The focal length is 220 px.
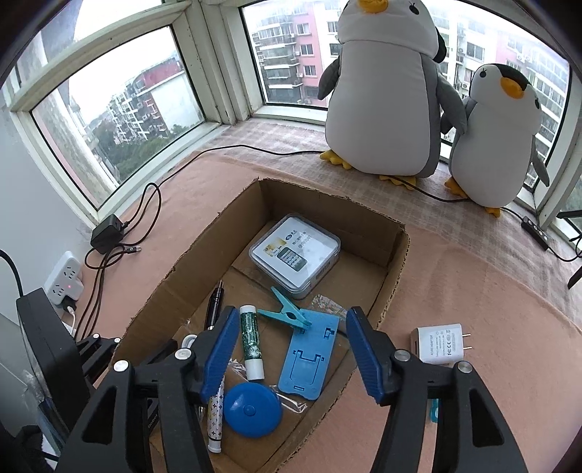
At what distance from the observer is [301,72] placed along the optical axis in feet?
1.222

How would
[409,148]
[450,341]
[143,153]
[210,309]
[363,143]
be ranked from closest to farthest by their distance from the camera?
[450,341], [210,309], [409,148], [363,143], [143,153]

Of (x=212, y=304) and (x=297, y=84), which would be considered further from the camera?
(x=297, y=84)

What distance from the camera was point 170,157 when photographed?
435 mm

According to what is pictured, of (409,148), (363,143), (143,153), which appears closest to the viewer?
(409,148)

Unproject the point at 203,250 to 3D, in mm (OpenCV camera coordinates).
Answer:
(-88, -2, 212)

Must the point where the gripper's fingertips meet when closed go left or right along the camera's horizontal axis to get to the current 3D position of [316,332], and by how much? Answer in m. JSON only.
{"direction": "right", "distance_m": 0.020}

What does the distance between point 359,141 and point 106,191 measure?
0.518 metres

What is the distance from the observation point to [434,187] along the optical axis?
28.2cm

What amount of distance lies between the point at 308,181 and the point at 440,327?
0.257 metres

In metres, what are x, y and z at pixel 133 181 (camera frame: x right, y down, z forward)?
(-0.358, -0.161, 0.395)

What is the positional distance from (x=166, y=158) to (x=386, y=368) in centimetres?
54.8

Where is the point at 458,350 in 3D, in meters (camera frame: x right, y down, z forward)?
(0.146, 0.086, 0.143)

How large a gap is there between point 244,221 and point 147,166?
369 millimetres

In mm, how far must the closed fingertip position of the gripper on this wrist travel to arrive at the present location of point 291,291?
68

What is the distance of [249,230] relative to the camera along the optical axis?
256 mm

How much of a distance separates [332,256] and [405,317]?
0.095 meters

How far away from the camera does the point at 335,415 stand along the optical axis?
0.155 m

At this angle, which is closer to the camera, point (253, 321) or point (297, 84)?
point (253, 321)

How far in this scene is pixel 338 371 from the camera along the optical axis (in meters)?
0.165

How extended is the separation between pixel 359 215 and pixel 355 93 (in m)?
0.172

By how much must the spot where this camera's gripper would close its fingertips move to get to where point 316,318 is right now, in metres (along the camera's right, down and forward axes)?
(0.020, 0.022, 0.062)

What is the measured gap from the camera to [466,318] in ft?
0.574

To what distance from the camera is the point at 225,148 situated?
424 mm

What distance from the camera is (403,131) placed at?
226 mm

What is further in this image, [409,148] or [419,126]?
[409,148]

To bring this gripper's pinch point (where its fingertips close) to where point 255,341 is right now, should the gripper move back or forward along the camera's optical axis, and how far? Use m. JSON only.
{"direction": "forward", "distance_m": 0.058}
